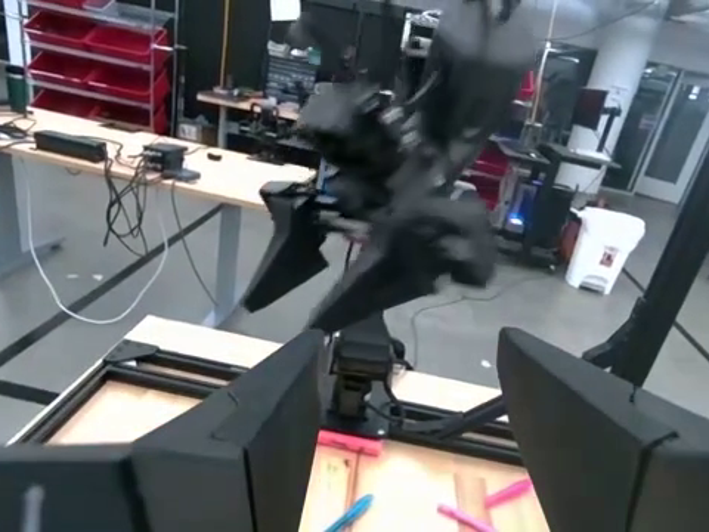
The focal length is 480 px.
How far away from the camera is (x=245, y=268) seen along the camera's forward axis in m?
2.994

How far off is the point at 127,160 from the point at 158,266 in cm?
104.8

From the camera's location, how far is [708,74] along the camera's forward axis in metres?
4.439

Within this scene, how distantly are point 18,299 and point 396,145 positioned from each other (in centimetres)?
265.5

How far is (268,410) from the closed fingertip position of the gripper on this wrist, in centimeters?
4.9

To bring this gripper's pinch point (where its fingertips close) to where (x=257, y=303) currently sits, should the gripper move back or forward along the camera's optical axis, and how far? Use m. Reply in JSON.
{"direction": "forward", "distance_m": 0.197}

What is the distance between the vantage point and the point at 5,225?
2479 millimetres

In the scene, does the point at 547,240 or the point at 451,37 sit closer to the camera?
the point at 451,37

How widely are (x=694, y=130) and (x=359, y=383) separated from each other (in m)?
5.382

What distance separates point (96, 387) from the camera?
0.701 metres

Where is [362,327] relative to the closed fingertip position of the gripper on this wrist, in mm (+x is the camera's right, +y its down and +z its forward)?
(-2, 67, 570)

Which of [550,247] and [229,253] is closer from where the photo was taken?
[229,253]

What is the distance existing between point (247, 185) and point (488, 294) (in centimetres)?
201.3

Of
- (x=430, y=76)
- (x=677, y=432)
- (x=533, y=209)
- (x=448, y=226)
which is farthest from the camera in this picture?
(x=533, y=209)

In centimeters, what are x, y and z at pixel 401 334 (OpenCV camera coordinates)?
(26.0, 38.2, 266.1)

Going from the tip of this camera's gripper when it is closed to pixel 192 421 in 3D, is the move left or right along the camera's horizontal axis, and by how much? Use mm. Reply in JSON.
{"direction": "left", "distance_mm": 36}

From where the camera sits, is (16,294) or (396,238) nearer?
(396,238)

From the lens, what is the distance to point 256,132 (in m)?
2.368

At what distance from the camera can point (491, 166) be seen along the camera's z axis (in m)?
4.119

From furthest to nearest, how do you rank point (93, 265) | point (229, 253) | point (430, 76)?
point (93, 265) → point (229, 253) → point (430, 76)

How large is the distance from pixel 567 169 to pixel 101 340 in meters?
3.503

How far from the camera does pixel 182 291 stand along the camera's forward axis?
2672 mm

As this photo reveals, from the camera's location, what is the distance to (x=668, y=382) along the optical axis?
2.706 m

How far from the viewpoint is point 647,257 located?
4303mm

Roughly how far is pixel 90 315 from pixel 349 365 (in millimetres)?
2085

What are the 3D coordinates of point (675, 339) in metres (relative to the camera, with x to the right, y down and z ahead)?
(2.247, 0.511, 3.236)

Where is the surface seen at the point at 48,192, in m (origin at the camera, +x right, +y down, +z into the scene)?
(-2.264, -0.541, 3.595)
